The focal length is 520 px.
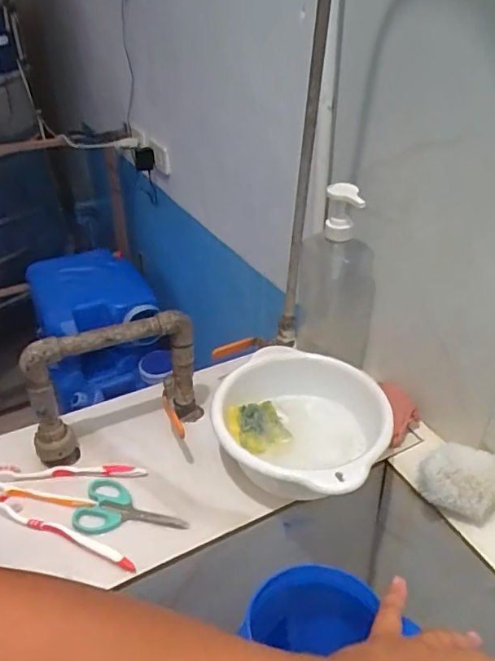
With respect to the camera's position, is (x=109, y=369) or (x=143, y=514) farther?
(x=109, y=369)

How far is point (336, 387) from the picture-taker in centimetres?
68.2

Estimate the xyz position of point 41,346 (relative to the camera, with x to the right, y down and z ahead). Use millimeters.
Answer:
(-215, 17, 549)

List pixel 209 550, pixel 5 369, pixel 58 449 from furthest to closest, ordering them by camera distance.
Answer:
1. pixel 5 369
2. pixel 58 449
3. pixel 209 550

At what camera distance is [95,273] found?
1.62 meters

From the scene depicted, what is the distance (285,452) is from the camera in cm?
63.0

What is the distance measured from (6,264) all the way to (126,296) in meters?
0.45

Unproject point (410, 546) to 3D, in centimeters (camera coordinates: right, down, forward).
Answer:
(19.4, 25.6, 62.5)

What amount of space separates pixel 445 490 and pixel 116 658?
391 mm

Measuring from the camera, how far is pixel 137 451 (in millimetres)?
660

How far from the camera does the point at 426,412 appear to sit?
2.317 feet

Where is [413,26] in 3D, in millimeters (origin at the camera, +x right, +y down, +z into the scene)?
(179, -328, 561)

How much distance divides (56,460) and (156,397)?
0.522 feet

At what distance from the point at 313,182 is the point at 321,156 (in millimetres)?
33

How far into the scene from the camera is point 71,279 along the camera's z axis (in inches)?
64.40

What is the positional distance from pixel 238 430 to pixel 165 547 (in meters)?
0.15

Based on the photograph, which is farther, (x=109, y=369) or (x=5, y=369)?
(x=5, y=369)

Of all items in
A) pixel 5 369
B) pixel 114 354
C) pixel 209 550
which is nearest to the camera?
pixel 209 550

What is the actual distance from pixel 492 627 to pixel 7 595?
486 mm

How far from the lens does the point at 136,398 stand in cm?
73.5

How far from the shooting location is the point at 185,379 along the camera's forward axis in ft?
2.18

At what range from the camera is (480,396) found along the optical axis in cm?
62.6
